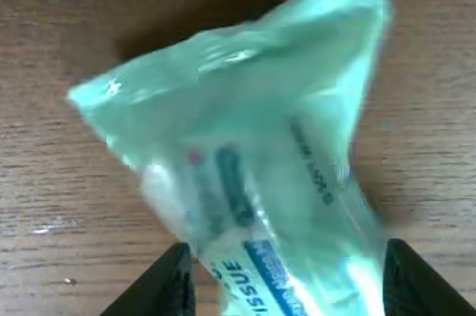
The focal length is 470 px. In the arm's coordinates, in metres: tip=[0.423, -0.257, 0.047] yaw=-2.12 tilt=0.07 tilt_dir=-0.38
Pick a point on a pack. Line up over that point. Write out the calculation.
Pack: pixel (261, 160)
Spot straight below the gripper: (287, 263)
Gap right in the image ≈ -0.007 m
Gap up in the image ≈ 0.021 m
Image right, in the arm's axes = (cos(yaw), sin(yaw)) = (cos(-2.12), sin(-2.12)) = (-0.522, -0.853)
Image up, in the arm's axes = (-sin(yaw), cos(yaw)) = (0.853, -0.522)
Move = gap right × image right + gap up × image up = -0.007 × (-0.522, -0.853) + 0.021 × (0.853, -0.522) = (0.022, -0.005) m
Target = tip + move = (0.423, -0.257) + (0.022, -0.005) = (0.445, -0.262) m
Length of the move = √(0.022² + (-0.005)²) = 0.023 m
Already lined up (within 0.02 m)? 0.023 ≥ 0.02, so no
